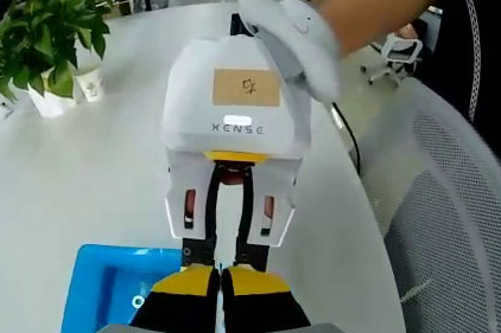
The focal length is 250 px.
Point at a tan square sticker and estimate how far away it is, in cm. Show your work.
Pixel: (235, 87)
Endpoints: (213, 86), (279, 88)
Span in pixels = √((279 - 213)² + (88 - 86)²) = 66 px
Physical span ≈ 2.6 cm
Distance = focal length × physical span / span in pixels = 250 × 2.6 / 66 = 9.8 cm
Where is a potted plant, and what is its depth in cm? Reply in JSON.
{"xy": [27, 52], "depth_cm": 37.7}
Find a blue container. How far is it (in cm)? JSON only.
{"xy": [114, 277], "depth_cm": 24.8}
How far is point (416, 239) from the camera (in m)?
0.233
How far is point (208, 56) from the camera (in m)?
0.100
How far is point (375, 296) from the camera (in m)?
0.206
